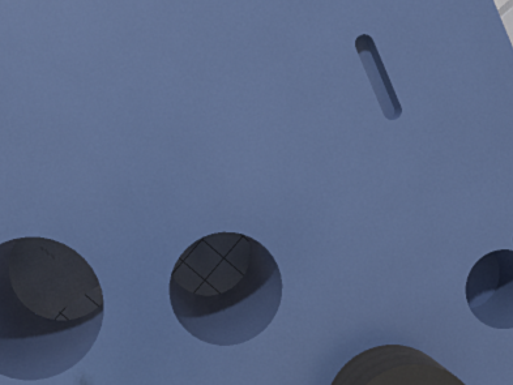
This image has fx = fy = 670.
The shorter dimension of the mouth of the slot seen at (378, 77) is 5 mm.
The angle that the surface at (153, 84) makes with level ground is 0 degrees.
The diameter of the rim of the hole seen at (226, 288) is 29 mm.
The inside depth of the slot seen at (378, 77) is 5 mm.
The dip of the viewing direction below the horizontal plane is 81 degrees.
